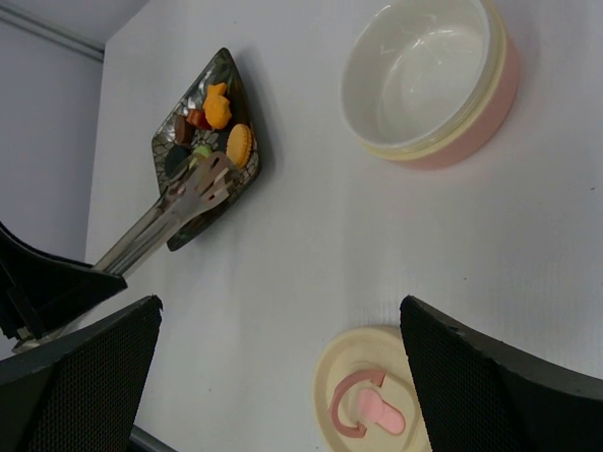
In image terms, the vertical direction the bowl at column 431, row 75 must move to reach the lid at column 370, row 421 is down.
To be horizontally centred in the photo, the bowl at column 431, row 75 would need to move left.
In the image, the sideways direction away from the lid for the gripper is left.
